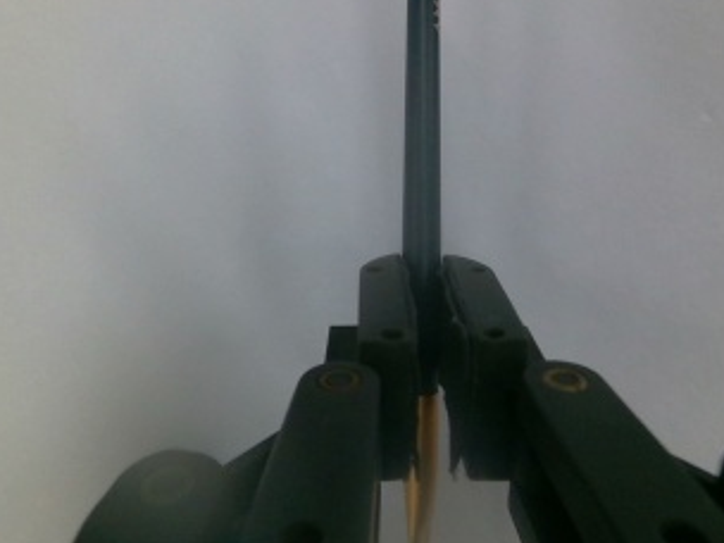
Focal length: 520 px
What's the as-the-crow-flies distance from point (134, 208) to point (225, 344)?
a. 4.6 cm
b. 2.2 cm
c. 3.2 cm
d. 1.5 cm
a.
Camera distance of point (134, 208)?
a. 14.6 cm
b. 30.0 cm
a.
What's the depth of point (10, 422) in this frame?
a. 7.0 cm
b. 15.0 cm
b.
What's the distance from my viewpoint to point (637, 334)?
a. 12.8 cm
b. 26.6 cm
a.
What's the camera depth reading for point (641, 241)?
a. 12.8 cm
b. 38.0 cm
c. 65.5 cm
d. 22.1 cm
a.
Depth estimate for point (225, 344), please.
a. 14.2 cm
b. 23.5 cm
a.
